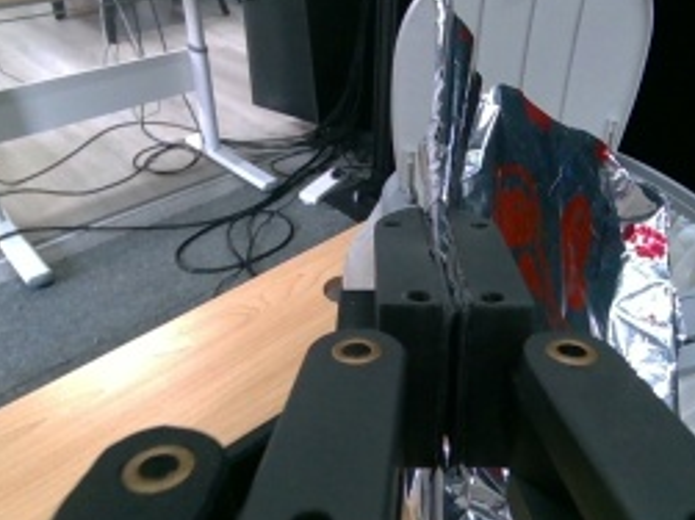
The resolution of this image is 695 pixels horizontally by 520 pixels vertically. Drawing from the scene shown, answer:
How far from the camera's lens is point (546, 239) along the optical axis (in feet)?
0.447

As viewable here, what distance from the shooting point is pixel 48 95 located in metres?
1.813

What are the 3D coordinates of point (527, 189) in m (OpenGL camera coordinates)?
(0.042, 0.016, -0.137)

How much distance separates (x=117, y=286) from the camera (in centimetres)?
165.9

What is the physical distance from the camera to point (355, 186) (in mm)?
2022

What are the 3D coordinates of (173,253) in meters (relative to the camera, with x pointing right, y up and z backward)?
(-0.501, 0.019, -1.781)

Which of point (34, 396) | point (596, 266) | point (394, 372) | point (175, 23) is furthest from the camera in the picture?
point (175, 23)

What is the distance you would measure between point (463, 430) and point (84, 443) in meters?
0.495

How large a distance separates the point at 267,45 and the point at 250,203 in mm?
568

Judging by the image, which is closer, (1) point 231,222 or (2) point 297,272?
(2) point 297,272

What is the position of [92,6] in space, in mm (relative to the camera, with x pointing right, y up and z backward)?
(-1417, 1417, -3475)

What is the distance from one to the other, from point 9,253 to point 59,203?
0.321m

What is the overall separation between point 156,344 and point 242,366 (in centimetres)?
9.2

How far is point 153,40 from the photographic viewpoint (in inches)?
110.36

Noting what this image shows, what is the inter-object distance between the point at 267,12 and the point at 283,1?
12.6 cm

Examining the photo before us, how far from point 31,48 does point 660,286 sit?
3.534 metres

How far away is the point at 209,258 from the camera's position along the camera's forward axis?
1.756m

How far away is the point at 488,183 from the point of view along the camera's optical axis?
0.442 ft

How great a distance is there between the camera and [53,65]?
290.4cm

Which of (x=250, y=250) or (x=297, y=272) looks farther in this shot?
(x=250, y=250)

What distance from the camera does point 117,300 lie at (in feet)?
5.306

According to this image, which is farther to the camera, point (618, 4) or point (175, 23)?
point (175, 23)

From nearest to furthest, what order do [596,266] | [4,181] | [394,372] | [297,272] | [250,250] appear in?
1. [394,372]
2. [596,266]
3. [297,272]
4. [250,250]
5. [4,181]
